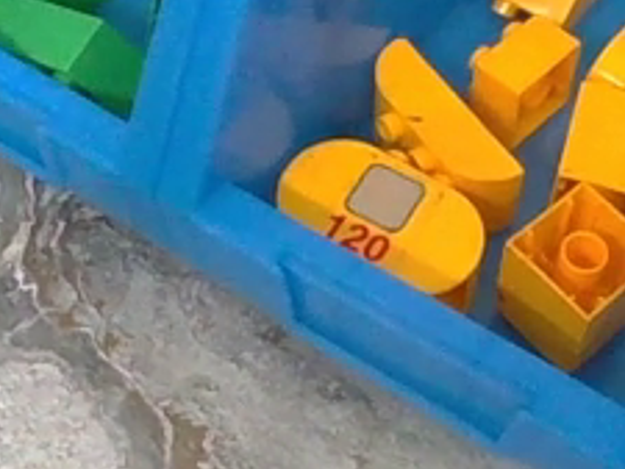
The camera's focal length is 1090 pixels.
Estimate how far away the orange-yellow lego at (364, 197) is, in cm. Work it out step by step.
True span ≈ 6.3 cm
Edge pixels: (295, 159), (480, 261)
Span in the image = √((480 - 295)² + (261 - 159)²) = 211 px
Distance = focal length · true span / span in the image = 1090 · 6.3 / 211 = 32.5 cm
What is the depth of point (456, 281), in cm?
30.2
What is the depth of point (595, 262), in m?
0.31
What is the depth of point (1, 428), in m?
0.30
